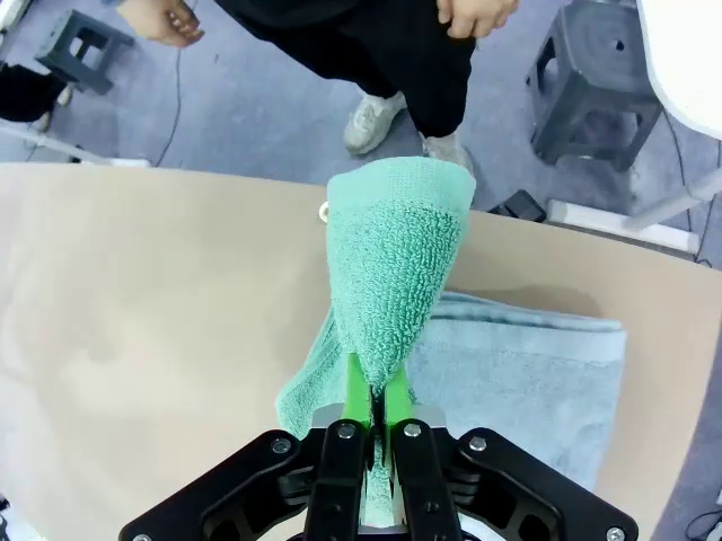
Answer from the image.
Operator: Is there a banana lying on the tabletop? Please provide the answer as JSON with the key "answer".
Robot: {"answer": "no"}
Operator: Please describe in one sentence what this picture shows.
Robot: A robotic gripper with green fingertips pinches a mint-green towel above a tan tabletop, beside a light blue-grey towel, while a person in black trousers stands on the far side of the table.
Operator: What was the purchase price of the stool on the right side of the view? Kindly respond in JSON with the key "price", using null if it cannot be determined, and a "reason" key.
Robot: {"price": null, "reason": "The purchase price cannot be determined from the photo."}
Operator: Compute the depth of the folded light blue-grey towel located at (530, 378) in camera coordinates. Give it in m.
Robot: Around 0.253 m.
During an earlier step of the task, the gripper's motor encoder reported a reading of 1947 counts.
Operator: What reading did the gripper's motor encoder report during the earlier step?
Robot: 1947 counts
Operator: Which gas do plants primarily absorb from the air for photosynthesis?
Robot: Carbon dioxide
